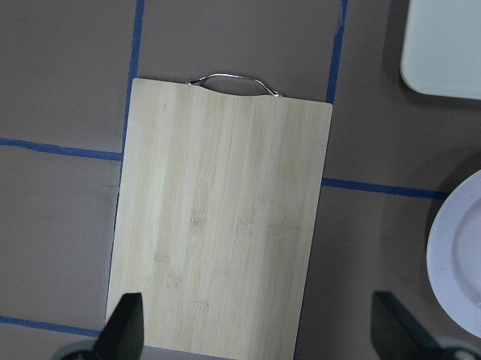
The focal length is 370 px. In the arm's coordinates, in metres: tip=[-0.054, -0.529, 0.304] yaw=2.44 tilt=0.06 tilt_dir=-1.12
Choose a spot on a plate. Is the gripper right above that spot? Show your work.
Plate: pixel (454, 237)
Spot straight below the gripper: (248, 194)
Gap right in the picture ≈ 0.240 m
Gap up in the picture ≈ -0.049 m
Picture right, in the arm's axes = (cos(yaw), sin(yaw)) = (cos(2.44), sin(2.44)) = (-0.764, 0.645)
Picture up, in the arm's axes = (-sin(yaw), cos(yaw)) = (-0.645, -0.764)
Move = gap right × picture right + gap up × picture up = 0.240 × (-0.764, 0.645) + (-0.049) × (-0.645, -0.764) = (-0.152, 0.192) m
New position = tip + move = (-0.054, -0.529) + (-0.152, 0.192) = (-0.206, -0.337) m
Distance to move = √((-0.152)² + 0.192²) = 0.245 m
Lined up (within 0.02 m)? 0.245 ≥ 0.02, so no
